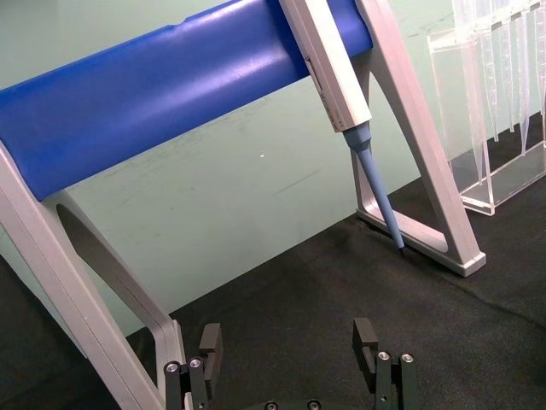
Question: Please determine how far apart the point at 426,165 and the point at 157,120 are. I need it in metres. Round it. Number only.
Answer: 0.21

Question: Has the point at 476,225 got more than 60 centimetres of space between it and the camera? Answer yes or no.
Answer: no

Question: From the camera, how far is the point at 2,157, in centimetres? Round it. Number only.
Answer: 21

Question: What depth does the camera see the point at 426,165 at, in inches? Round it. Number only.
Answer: 11

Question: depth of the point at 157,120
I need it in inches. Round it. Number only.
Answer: 9

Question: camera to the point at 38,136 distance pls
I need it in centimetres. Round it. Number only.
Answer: 21

